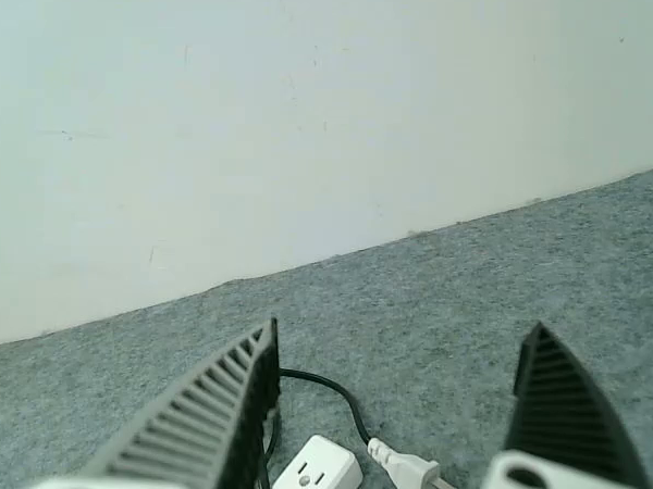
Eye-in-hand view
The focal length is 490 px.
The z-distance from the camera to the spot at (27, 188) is 17.5 inches.
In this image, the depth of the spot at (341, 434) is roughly 11.3 inches.
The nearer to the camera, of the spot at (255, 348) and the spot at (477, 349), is the spot at (255, 348).
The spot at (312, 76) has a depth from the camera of 16.2 inches.
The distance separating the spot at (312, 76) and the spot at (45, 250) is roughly 11.8 inches.
